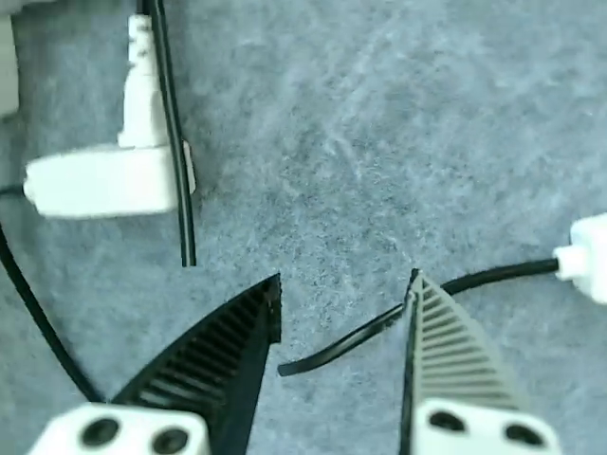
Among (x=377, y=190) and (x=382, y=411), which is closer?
(x=377, y=190)

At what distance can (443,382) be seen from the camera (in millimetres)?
83

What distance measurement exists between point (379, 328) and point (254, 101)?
0.103 m

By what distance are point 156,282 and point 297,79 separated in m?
0.102

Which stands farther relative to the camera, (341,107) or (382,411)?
(382,411)

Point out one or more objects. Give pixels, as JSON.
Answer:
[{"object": "black cord", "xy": [175, 141]}]

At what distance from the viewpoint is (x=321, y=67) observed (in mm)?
146

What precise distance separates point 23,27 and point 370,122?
12.8cm

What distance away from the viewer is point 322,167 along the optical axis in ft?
0.518

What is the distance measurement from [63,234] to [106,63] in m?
0.073

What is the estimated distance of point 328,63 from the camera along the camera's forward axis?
0.476 ft

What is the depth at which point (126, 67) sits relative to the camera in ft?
0.503

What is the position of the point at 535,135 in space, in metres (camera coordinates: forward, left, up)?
(0.146, -0.079, 0.032)

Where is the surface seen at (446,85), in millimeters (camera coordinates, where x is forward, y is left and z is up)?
(144, -48, 48)

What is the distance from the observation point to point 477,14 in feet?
0.444

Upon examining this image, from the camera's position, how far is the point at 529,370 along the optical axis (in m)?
0.178

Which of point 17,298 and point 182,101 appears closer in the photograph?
point 182,101

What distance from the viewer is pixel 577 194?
152 mm
